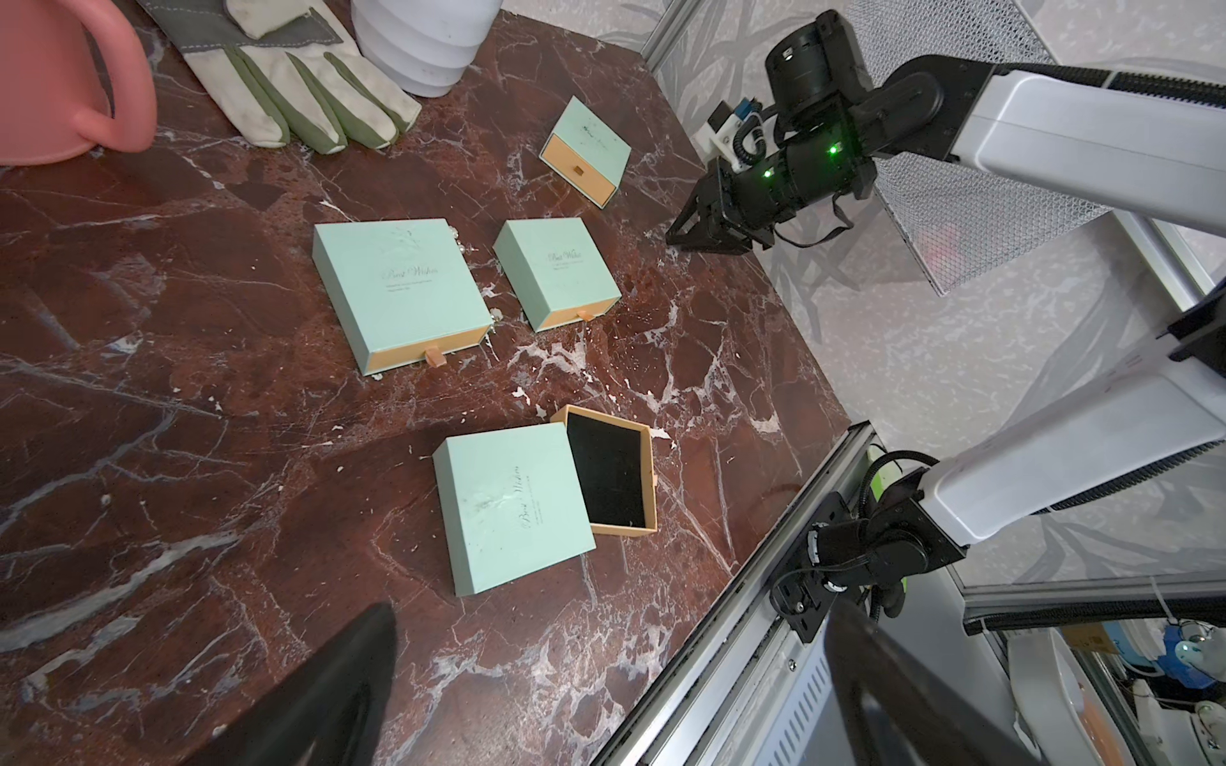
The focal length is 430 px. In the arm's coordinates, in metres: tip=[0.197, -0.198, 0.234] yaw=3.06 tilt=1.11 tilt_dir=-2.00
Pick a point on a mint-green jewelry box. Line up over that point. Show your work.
Mint-green jewelry box: at (517, 525)
Where the gripper would land: (397, 644)
Offset right in the image ≈ 0.052 m
Offset up in the image ≈ 0.064 m
Image right, in the arm's axes = (cos(yaw), sin(yaw)) = (cos(3.06), sin(3.06)) = (-0.997, 0.082)
Image up, in the arm's axes = (-sin(yaw), cos(yaw)) = (-0.082, -0.997)
Move = offset right * image right + offset up * image up = 0.052 * (-0.997, 0.082) + 0.064 * (-0.082, -0.997) = (-0.057, -0.060) m
Target = tip + move = (0.197, -0.198) + (-0.057, -0.060) = (0.140, -0.258) m
Length of the move = sqrt((-0.057)^2 + (-0.060)^2) = 0.083 m
Lined up already (within 0.02 m)? 0.083 >= 0.02, so no
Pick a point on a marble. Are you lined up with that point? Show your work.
Marble: at (219, 496)
Where the gripper would land: (397, 644)
Offset right in the image ≈ -0.108 m
Offset up in the image ≈ 0.065 m
Image right, in the arm's axes = (cos(yaw), sin(yaw)) = (cos(3.06), sin(3.06)) = (-0.997, 0.082)
Image up, in the arm's axes = (-sin(yaw), cos(yaw)) = (-0.082, -0.997)
Move = offset right * image right + offset up * image up = -0.108 * (-0.997, 0.082) + 0.065 * (-0.082, -0.997) = (0.102, -0.074) m
Target = tip + move = (0.197, -0.198) + (0.102, -0.074) = (0.299, -0.272) m
Length of the move = sqrt(0.102^2 + (-0.074)^2) = 0.126 m
Lined up (within 0.02 m)? 0.126 >= 0.02, so no
